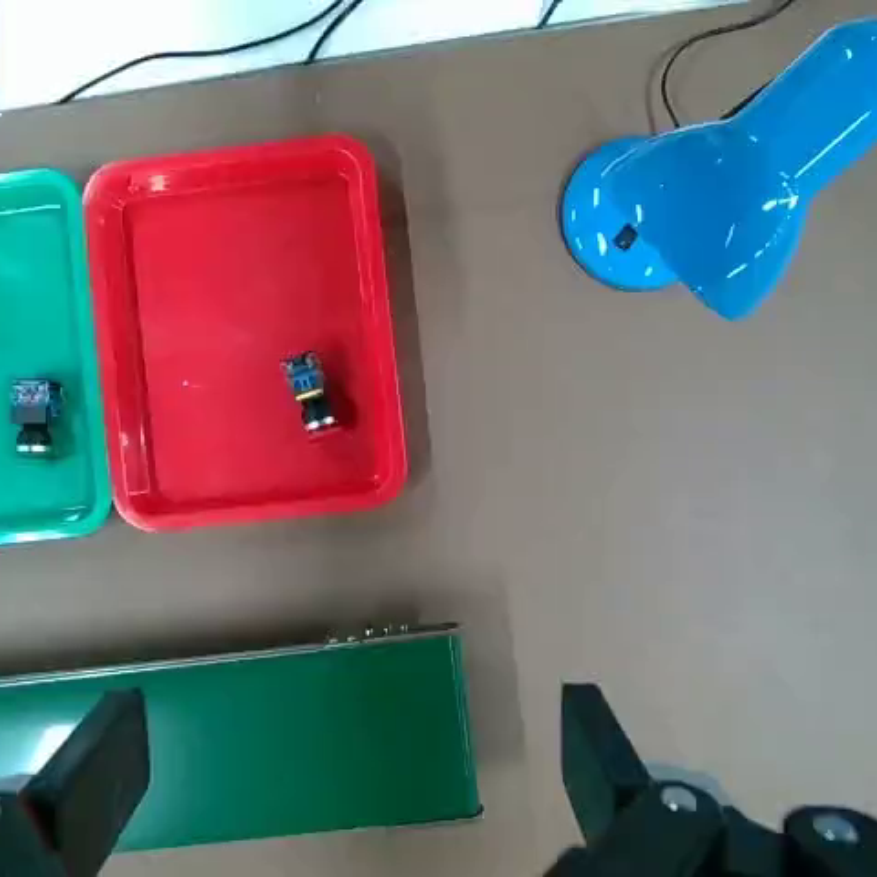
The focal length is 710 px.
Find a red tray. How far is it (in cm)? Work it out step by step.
Location: (240, 256)
Edge pixels: (225, 150), (264, 517)
Size in pixels = √((264 - 225)² + (517 - 150)²) = 369 px
True size ≈ 32.6 cm
Depth = focal length × true size / size in pixels = 710 × 32.6 / 369 = 62.7 cm
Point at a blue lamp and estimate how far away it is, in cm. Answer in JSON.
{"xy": [698, 205], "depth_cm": 34.2}
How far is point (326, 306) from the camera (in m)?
0.649
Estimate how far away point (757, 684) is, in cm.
63.8
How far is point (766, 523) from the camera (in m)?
0.639
